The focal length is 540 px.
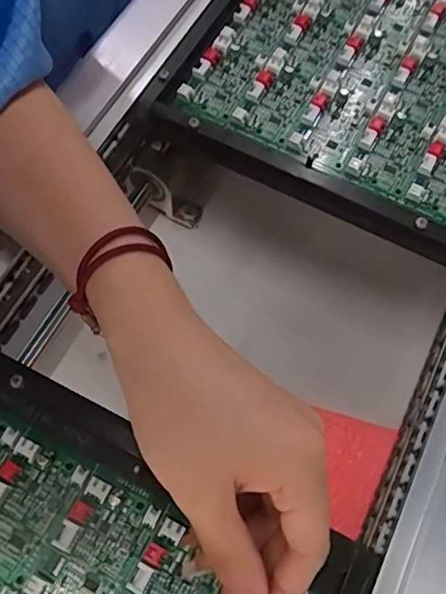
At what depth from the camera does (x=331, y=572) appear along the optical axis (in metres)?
0.234

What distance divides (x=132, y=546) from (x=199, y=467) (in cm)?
8.4

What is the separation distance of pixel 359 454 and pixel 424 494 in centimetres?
24.5

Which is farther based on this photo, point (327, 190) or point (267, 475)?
point (327, 190)

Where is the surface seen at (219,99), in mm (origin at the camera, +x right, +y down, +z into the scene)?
(-2, -120, 342)

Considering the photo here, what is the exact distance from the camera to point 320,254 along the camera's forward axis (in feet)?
1.368

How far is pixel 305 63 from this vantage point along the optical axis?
353 millimetres

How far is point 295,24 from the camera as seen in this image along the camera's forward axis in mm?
358

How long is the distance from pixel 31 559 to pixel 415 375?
27.5 cm

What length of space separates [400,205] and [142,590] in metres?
0.247

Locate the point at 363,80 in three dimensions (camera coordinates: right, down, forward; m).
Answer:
(0.086, -0.130, 0.340)

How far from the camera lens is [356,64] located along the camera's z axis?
0.347 metres

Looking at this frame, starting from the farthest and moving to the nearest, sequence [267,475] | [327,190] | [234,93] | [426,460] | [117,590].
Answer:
[426,460] → [234,93] → [327,190] → [117,590] → [267,475]

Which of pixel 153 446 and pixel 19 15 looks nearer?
pixel 153 446

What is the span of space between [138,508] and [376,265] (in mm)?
248

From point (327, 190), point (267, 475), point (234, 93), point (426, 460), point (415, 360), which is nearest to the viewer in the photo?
point (267, 475)

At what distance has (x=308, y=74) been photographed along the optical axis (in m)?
0.348

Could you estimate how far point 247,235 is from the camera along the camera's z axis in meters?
0.423

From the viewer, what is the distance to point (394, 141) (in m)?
0.332

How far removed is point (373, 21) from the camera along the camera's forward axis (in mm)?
348

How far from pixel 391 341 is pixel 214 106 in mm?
203

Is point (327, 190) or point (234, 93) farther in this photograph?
point (234, 93)

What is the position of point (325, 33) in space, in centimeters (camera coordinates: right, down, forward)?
(6.4, -16.5, 35.5)
